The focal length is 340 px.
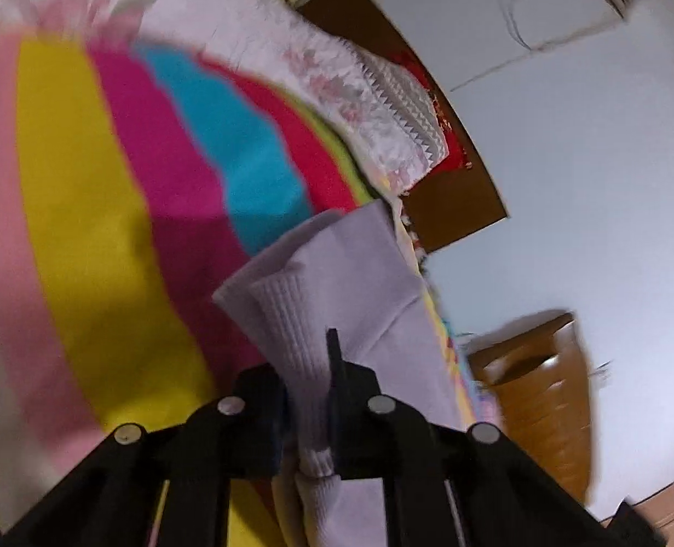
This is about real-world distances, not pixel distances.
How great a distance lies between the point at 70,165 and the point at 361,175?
10.19 inches

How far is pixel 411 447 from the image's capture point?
68mm

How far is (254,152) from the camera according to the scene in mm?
185

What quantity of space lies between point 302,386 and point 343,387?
1.3cm

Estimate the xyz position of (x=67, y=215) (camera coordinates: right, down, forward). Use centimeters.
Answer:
(-9.8, -2.0, 9.3)

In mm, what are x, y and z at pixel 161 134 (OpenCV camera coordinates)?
(-86, -69, 141)

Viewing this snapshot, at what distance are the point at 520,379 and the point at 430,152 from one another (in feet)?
3.807

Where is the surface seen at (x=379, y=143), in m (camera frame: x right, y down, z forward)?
(0.134, -0.396, 0.980)

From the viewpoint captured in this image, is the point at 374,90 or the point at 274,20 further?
the point at 374,90

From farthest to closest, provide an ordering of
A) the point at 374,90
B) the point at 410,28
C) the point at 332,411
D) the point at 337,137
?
the point at 410,28, the point at 374,90, the point at 337,137, the point at 332,411

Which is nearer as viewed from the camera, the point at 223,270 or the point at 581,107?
the point at 223,270

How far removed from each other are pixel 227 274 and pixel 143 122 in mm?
89

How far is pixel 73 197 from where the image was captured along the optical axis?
0.097 m

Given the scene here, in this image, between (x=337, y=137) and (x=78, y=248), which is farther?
(x=337, y=137)

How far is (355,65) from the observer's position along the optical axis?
105.6cm

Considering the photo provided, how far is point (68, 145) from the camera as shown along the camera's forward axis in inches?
3.99

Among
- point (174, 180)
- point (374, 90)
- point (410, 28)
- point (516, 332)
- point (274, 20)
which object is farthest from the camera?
point (516, 332)

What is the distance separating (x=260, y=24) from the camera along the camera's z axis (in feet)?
2.340

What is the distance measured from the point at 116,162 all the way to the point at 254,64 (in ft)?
1.213

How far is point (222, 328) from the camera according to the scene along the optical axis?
0.425 feet

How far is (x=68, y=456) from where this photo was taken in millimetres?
67

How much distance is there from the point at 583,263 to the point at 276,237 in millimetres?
1743

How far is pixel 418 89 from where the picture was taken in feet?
3.761
